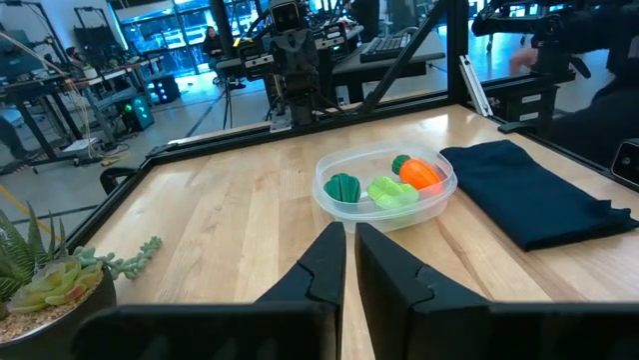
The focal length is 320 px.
Question: What's the distance to pixel <500, 159> from the camera position? Roughly is fine.
Answer: Somewhere near 0.46 meters.

Question: What is the Euclidean distance between pixel <238, 191> and the orange carrot at <419, 174>? Roughly is fine.
Answer: Roughly 0.30 meters in a straight line.

Question: How far from pixel <458, 74> is pixel <513, 110>? Roughly is fine.
Answer: approx 0.17 meters

Question: Distance from camera: which is greater, the orange carrot at <419, 174> or pixel <238, 191>?
Answer: Pixel <238, 191>, I'd say.

Question: Depth order question: does pixel <6, 134> come after pixel <272, 255> going away from the camera?
Answer: Yes

Question: Which of pixel <458, 74> or pixel <182, 47> is the shorter distance from the camera?
Answer: Pixel <458, 74> is nearer the lens.

Question: Looking at this photo, what's the depth of pixel <513, 110>? Roughly is fine.
Answer: Close to 0.77 meters.

